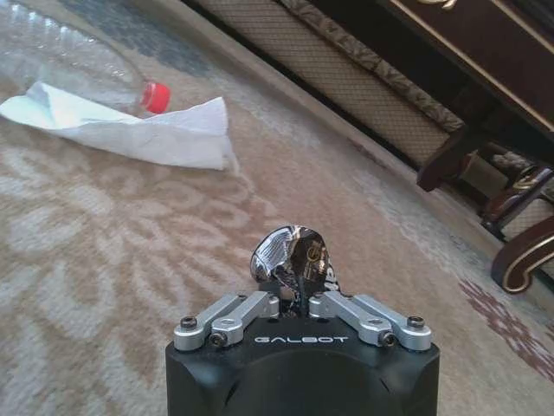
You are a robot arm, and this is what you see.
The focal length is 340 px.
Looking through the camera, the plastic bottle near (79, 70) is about 31cm away.
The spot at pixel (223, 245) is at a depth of 29cm.
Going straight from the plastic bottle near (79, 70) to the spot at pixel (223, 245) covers 21cm.
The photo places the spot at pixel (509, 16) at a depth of 59cm.
